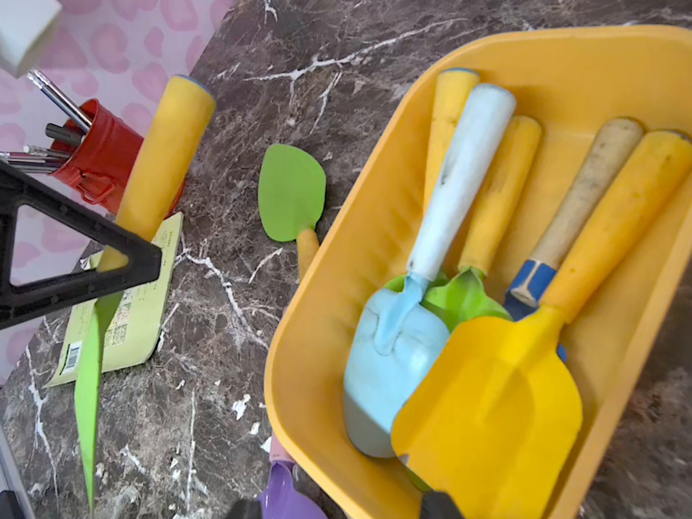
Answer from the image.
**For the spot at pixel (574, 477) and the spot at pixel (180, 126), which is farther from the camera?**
the spot at pixel (180, 126)

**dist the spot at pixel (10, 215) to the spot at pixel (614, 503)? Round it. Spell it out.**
twenty-seven centimetres

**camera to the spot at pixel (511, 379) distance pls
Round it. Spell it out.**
twenty-one centimetres

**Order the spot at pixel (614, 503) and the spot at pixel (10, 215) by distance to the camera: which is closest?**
the spot at pixel (10, 215)

